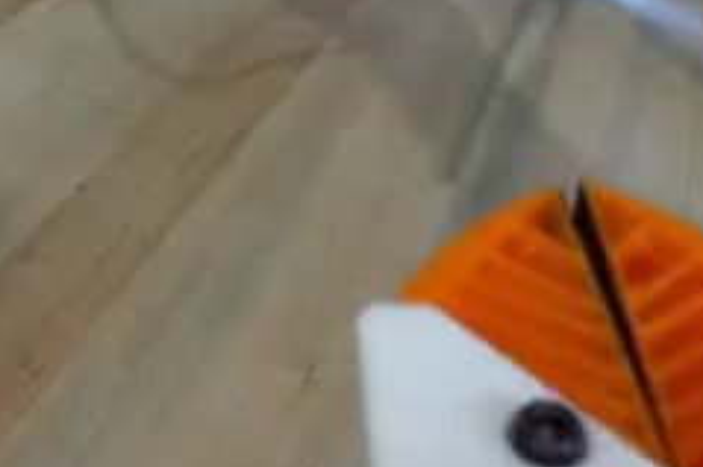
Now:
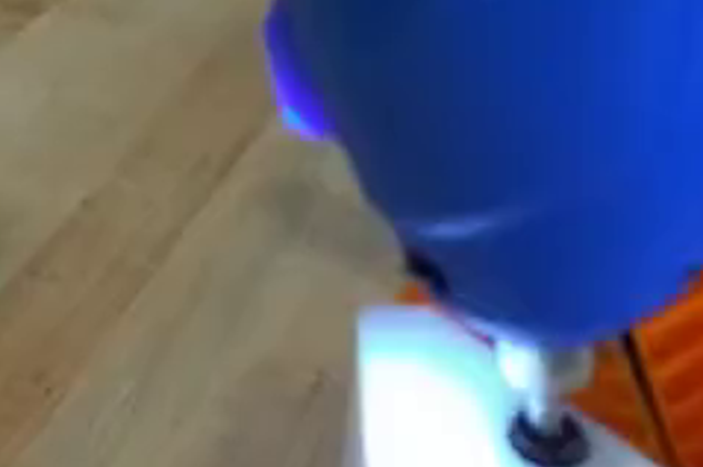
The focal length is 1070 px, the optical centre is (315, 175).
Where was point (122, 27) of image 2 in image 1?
[122, 15]
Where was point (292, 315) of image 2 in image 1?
[284, 310]
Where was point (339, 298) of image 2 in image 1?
[338, 293]
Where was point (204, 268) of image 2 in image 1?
[197, 259]
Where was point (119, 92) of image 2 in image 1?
[117, 79]
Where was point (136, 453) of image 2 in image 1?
[123, 440]
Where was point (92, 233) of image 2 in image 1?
[86, 218]
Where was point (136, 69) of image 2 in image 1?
[135, 57]
